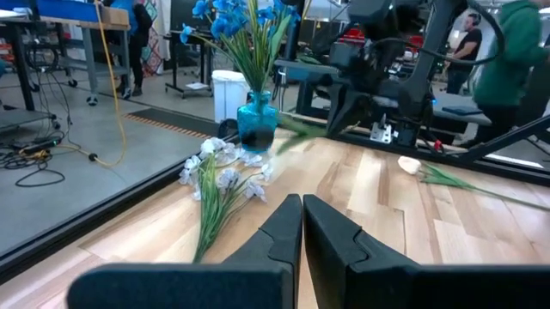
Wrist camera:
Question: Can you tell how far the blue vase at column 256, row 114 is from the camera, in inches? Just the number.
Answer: 22.4

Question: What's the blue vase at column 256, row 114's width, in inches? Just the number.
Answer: 3.3

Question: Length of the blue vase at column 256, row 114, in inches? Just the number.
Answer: 5.0

